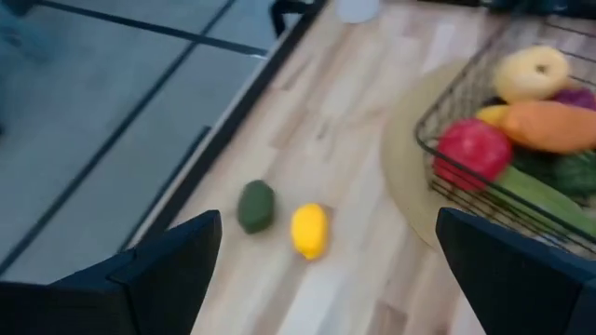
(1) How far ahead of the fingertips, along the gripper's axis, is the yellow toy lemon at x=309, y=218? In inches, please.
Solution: Approx. 9.7 in
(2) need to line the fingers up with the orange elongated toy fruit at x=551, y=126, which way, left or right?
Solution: Right
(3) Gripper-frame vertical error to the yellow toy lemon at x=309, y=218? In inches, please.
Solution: 5.3 in down
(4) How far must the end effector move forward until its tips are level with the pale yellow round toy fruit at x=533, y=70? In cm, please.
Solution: Approx. 28.3 cm
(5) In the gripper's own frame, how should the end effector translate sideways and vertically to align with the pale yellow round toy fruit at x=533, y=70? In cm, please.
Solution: 26.8 cm to the right, then 4.7 cm up
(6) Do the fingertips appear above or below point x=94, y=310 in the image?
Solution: Above
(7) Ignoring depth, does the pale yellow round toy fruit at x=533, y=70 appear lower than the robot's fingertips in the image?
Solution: No
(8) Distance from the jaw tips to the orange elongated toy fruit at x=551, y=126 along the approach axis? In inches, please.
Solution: Approx. 8.4 in
